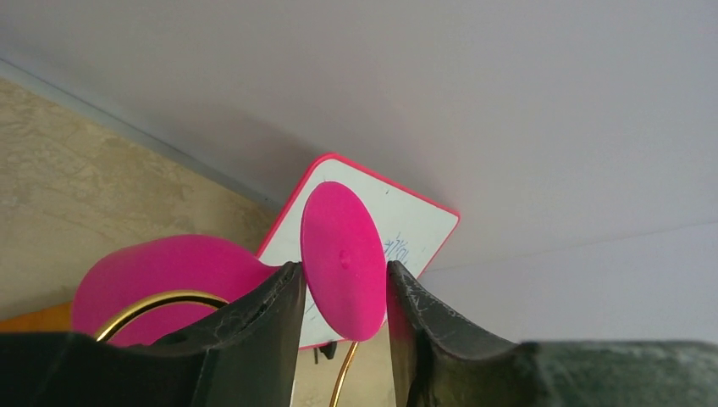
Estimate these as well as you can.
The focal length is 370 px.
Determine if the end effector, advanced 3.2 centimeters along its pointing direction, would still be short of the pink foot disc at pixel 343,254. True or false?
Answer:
false
